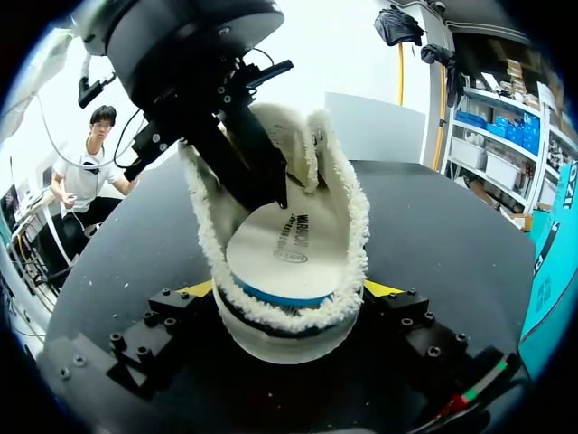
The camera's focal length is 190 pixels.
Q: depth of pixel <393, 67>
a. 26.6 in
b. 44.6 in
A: b.
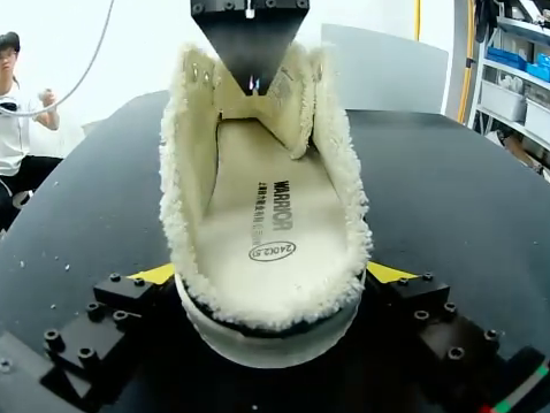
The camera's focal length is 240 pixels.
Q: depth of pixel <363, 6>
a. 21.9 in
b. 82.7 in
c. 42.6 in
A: c.
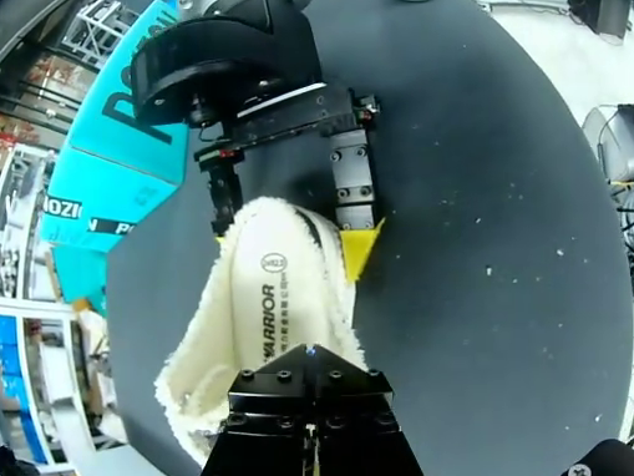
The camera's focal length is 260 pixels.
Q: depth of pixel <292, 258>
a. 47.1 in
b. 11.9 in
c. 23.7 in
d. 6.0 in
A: d.
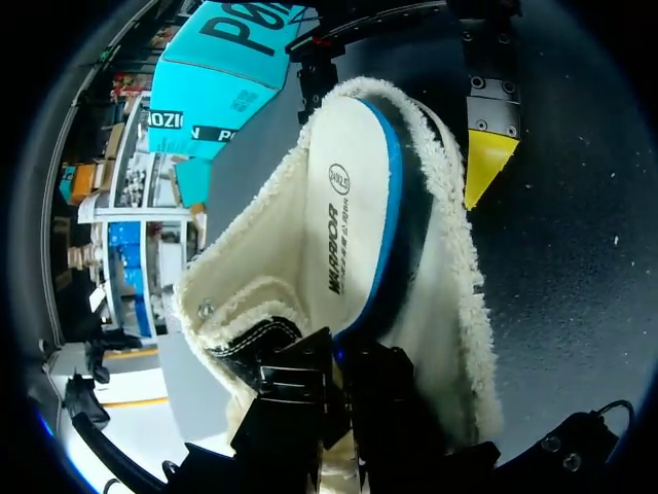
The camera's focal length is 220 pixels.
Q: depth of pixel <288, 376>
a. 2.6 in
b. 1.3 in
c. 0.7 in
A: a.
